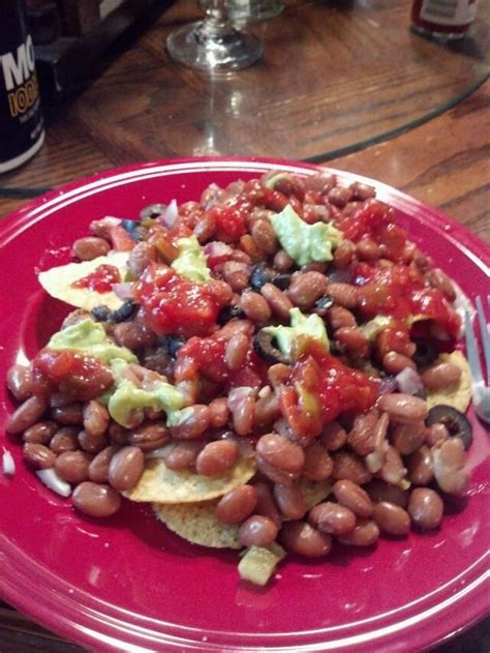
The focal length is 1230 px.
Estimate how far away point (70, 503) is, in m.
0.462
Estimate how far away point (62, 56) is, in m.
0.703
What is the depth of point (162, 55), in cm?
79.6
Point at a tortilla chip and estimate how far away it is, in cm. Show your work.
Pixel: (187, 483)
Opposite edges: (123, 493), (253, 474)
Size in pixels = √((253 − 123)² + (493 − 474)²) = 131 px
Real size ≈ 5.0 cm
Distance from the camera = focal length × real size / size in pixels = 1230 × 5.0 / 131 = 46.9 cm
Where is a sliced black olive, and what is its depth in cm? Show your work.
Pixel: (452, 422)
Opposite edges: (431, 408), (472, 438)
Size in pixels = √((472 − 431)² + (438 − 408)²) = 51 px
Real size ≈ 2.0 cm
Distance from the camera = focal length × real size / size in pixels = 1230 × 2.0 / 51 = 48.2 cm
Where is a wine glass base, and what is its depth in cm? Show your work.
Pixel: (213, 48)
Opposite edges: (166, 43), (262, 52)
Size in pixels = √((262 − 166)² + (52 − 43)²) = 96 px
Real size ≈ 6.2 cm
Distance from the camera = focal length × real size / size in pixels = 1230 × 6.2 / 96 = 79.4 cm
